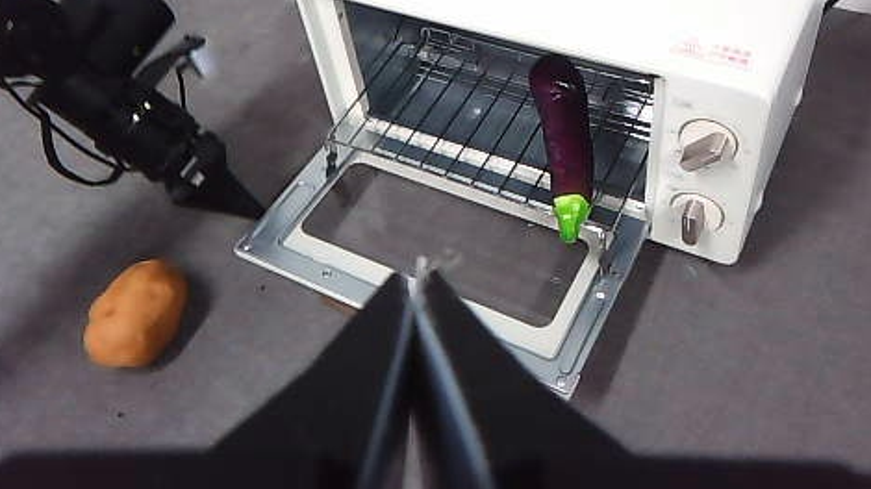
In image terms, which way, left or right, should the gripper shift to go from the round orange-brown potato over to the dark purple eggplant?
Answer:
Right
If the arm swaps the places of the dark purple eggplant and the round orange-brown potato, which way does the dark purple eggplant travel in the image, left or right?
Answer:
Left
